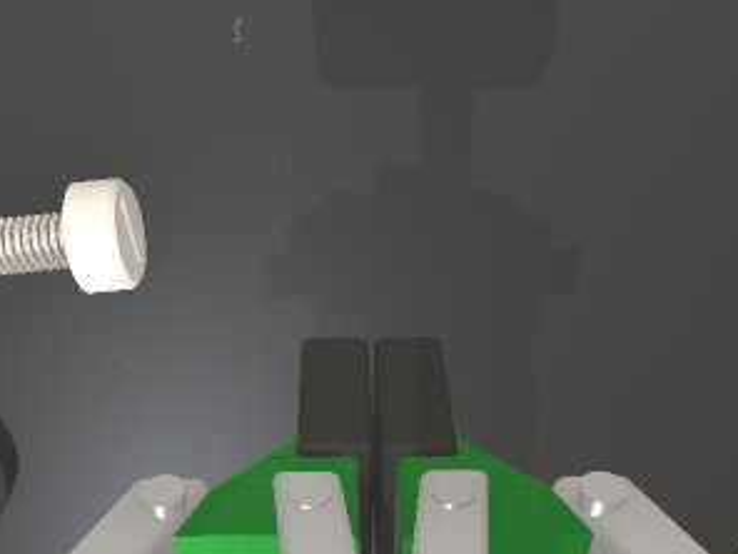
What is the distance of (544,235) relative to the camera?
33.7 centimetres

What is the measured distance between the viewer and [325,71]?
11.86 inches

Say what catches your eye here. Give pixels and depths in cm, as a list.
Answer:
- bolt [78, 238]: 29.1 cm

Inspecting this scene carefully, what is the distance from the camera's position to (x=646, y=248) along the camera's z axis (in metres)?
0.340

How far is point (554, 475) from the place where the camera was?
403mm

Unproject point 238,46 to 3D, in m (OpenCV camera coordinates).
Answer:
(-0.042, -0.073, 0.296)

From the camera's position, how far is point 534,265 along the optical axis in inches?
13.52

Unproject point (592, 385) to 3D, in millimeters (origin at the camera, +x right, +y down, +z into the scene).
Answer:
(91, 45, 375)

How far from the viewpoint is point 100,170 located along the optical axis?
0.318 m

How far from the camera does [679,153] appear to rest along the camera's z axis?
0.320 meters

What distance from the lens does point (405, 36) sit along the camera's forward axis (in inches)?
11.65
